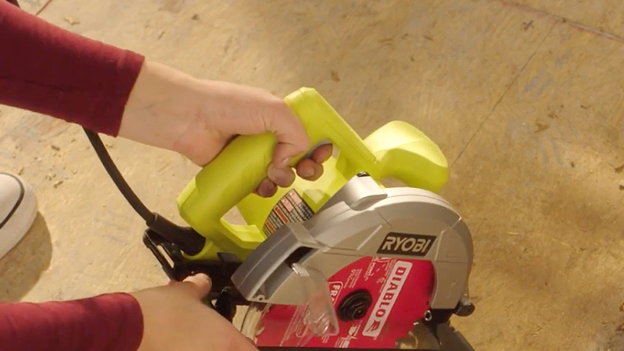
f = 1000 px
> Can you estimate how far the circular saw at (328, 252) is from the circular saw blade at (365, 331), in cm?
13 cm
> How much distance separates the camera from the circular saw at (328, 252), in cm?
75 cm
